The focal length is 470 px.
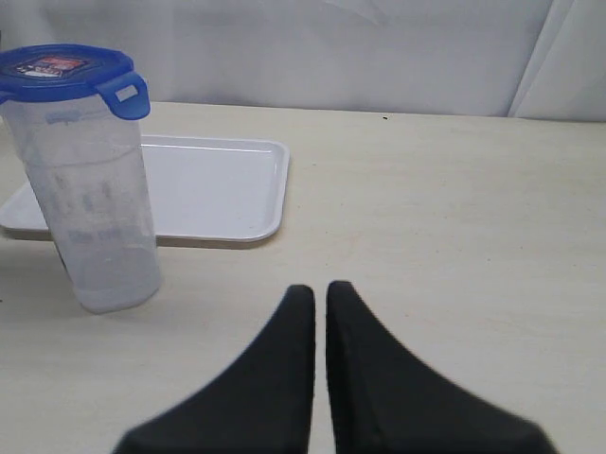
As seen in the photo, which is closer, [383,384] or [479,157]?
[383,384]

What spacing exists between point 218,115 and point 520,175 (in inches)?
16.68

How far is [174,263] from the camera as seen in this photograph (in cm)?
41.9

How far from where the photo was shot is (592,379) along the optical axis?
33.7 cm

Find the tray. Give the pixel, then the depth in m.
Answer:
(213,188), 0.521 m

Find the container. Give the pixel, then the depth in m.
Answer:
(96, 208), 0.312 m

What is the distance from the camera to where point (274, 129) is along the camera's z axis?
2.194ft

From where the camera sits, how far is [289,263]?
0.425 meters

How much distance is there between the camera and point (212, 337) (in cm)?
35.3

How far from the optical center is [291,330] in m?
0.089

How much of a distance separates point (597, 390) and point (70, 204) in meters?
0.380

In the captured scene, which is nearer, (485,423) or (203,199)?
(485,423)

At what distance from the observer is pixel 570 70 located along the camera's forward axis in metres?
0.697

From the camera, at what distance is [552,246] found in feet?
1.532

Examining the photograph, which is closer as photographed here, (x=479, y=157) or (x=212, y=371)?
(x=212, y=371)

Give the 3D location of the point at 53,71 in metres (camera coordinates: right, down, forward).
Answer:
(-0.144, -0.079, 0.273)

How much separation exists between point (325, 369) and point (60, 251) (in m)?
0.207

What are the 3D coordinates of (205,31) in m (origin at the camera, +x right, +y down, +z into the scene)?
(-0.137, -0.252, 0.671)

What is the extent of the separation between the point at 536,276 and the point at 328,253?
0.622 feet
